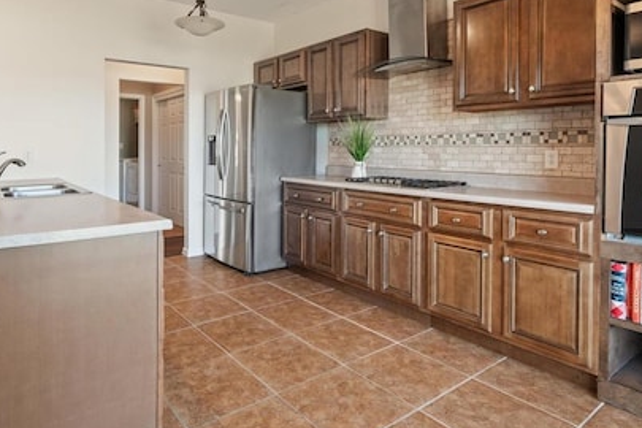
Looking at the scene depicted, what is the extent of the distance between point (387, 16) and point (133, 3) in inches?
94.2

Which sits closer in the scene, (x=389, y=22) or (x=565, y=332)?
(x=565, y=332)

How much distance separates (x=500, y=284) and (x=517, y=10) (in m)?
1.61

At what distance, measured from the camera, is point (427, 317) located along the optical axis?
3099mm

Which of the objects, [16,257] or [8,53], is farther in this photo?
[8,53]

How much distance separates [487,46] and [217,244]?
2.97m

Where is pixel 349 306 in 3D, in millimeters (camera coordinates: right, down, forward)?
(187, 672, 3383)

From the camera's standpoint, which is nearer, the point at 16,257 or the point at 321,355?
the point at 16,257

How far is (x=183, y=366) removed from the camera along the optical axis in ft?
7.68

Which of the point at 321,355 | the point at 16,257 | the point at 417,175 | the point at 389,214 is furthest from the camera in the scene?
the point at 417,175

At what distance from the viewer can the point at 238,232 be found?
4137 millimetres

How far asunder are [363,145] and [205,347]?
208 cm

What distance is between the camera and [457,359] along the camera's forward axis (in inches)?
104

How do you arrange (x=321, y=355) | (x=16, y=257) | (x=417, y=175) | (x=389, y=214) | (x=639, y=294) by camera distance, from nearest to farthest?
1. (x=16, y=257)
2. (x=639, y=294)
3. (x=321, y=355)
4. (x=389, y=214)
5. (x=417, y=175)

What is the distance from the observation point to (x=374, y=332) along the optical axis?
2941 millimetres

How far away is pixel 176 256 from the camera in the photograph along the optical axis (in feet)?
15.4

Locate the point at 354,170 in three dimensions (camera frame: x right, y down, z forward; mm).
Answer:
(266, -389, 3841)

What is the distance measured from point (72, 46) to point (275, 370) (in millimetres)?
3264

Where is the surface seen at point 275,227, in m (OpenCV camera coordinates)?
(-0.46, 0.12, 4.17)

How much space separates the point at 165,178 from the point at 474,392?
5339 mm

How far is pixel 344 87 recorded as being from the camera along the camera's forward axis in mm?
3821

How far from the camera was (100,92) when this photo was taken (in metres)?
3.77

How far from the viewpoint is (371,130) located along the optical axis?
13.4 ft
